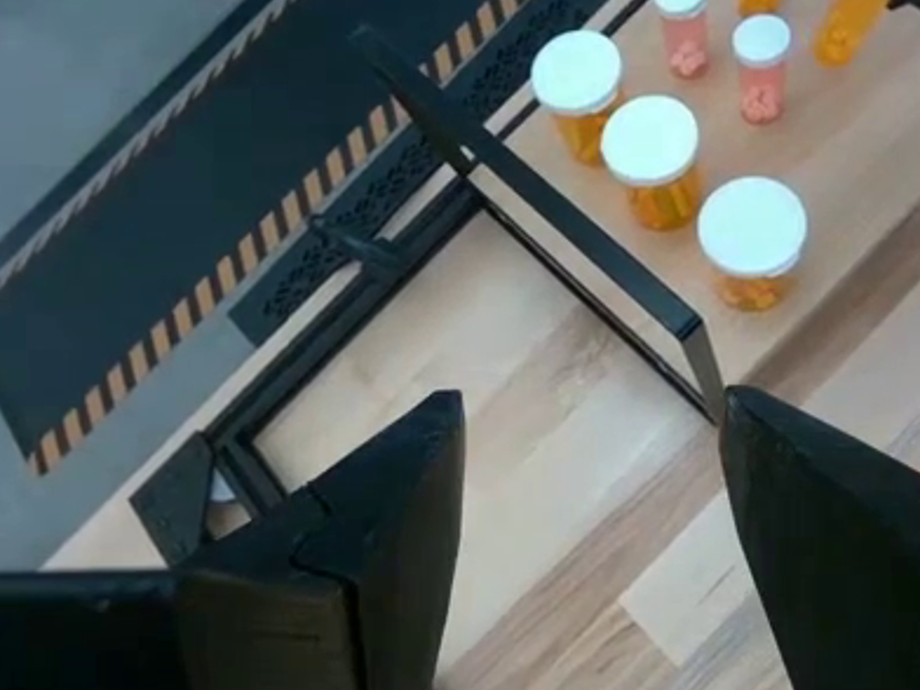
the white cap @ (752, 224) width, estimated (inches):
2
